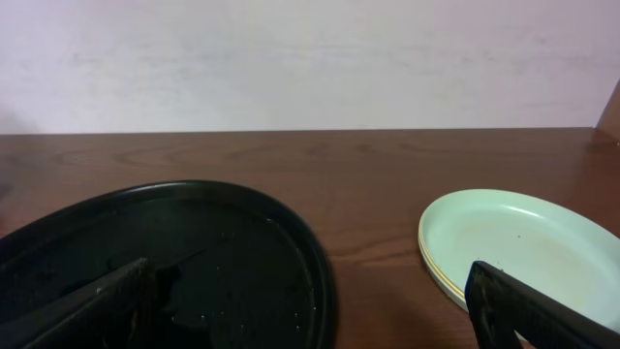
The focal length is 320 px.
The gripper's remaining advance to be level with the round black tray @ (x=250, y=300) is 6 in.
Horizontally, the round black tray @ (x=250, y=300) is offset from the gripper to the left.
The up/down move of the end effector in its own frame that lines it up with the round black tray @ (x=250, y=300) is 6 in down.
